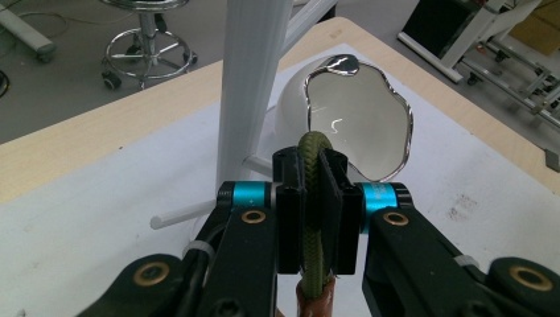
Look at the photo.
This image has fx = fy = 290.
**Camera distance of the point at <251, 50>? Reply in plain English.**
It's roughly 0.09 m from the lens.

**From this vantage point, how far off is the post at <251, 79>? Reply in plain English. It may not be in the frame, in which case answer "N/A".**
0.11 m.

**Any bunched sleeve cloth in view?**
No.

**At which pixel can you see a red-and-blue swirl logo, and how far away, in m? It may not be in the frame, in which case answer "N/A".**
N/A

